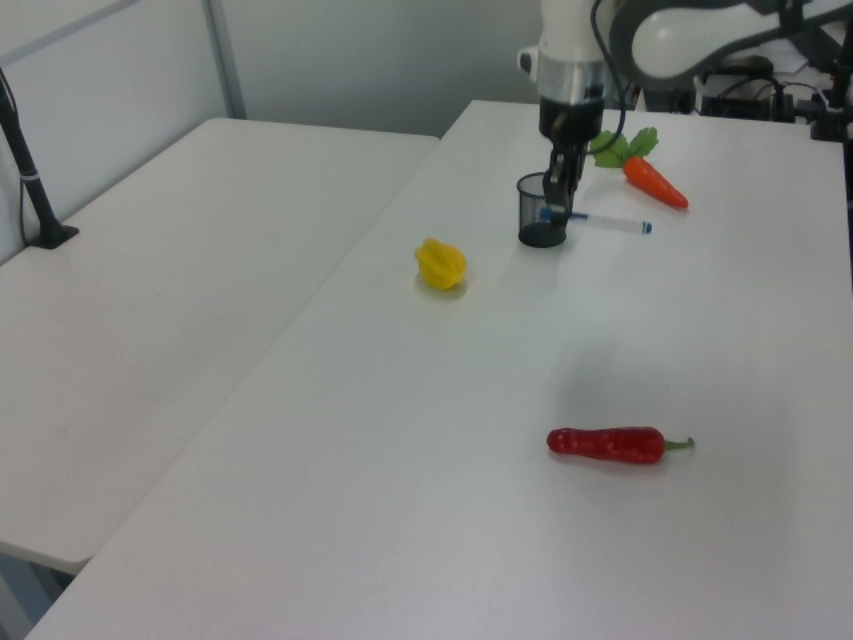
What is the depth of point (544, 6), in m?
0.874
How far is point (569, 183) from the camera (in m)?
1.003
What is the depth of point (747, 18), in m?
0.753
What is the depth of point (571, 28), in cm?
86.4
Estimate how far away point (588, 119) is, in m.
0.936
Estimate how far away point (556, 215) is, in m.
1.038
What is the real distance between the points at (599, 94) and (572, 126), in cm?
5.1
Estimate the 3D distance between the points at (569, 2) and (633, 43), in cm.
10.8
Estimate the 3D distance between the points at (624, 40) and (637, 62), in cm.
2.4
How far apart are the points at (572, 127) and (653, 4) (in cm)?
19.8
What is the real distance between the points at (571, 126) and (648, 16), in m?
0.191
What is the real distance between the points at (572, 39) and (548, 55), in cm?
3.7
